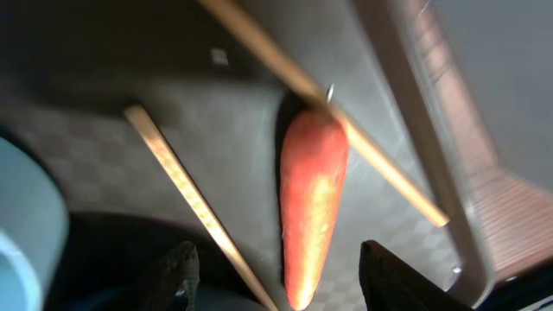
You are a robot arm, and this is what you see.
required lateral move for the carrot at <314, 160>: Right
the wooden chopstick at <233, 16> vertical offset from gripper line, gripper frame: Up by 73 mm
the wooden chopstick at <233, 16> offset from gripper (L/R): Left by 17 mm
gripper advance needed to reach the wooden chopstick at <233, 16>: 53 mm
